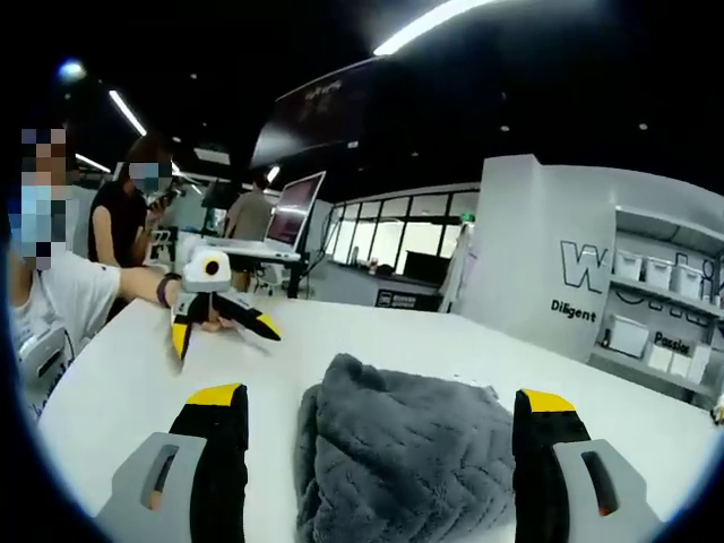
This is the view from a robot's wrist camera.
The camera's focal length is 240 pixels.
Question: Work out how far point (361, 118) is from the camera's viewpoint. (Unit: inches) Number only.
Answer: 19.3

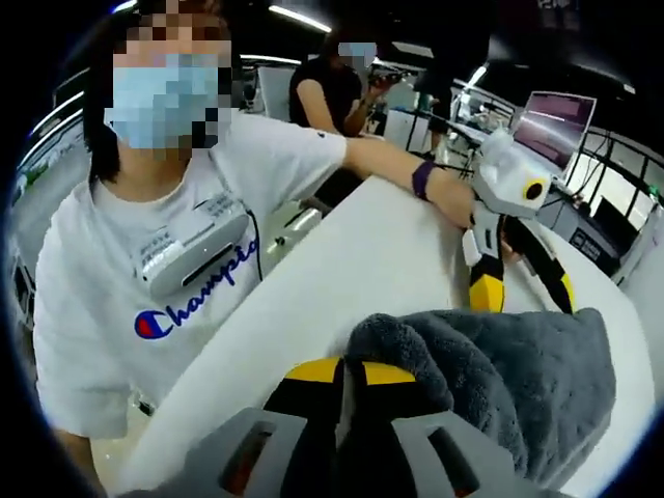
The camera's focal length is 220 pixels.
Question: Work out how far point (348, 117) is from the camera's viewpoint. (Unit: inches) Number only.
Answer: 30.8

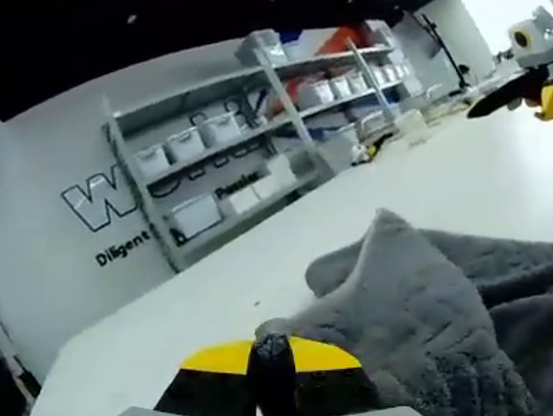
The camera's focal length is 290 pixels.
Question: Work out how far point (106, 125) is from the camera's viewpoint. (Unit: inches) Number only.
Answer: 92.4

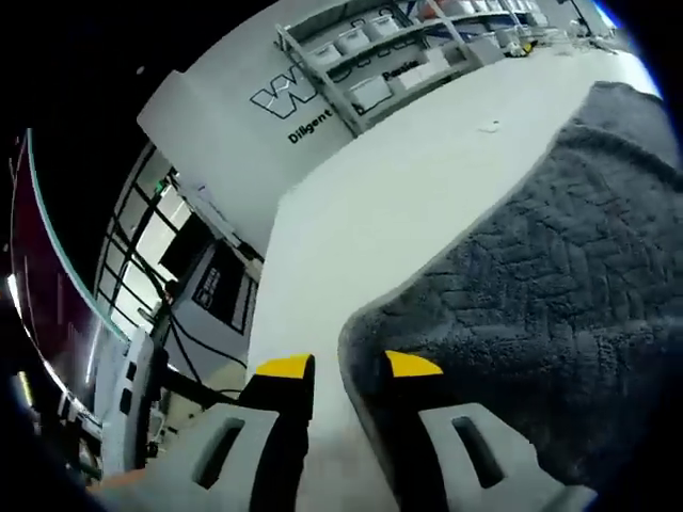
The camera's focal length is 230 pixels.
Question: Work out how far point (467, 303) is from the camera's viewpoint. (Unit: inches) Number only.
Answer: 5.3

